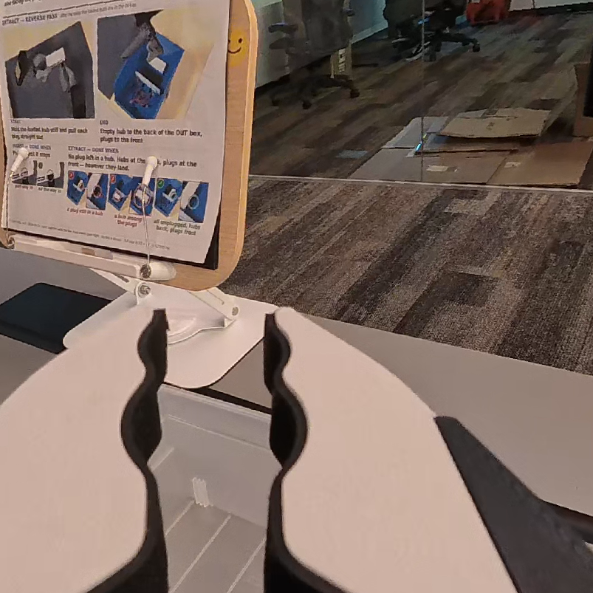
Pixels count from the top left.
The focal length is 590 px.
How much more remote from the camera is point (x=512, y=63) than point (x=57, y=31), in meters?

4.54m.

How much more remote from the camera is point (x=273, y=198) than point (x=374, y=315), in meters?

1.09m.

How much more remote from the camera is point (x=3, y=156) than point (x=351, y=438), in meters?

0.50m.

What's the depth of point (x=520, y=190) in this frame, in meters?

2.78m.

Give the 3D distance separating point (x=273, y=198) and point (x=351, y=438). Report lengths in meters.

3.06m.

